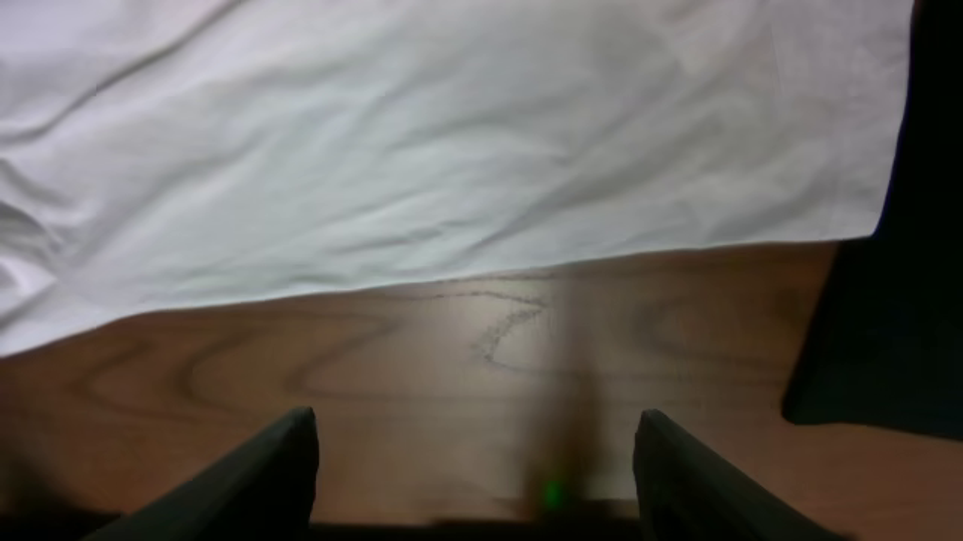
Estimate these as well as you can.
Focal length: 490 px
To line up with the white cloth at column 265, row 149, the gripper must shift left.
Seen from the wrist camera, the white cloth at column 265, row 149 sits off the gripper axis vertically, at 0.02 m up.
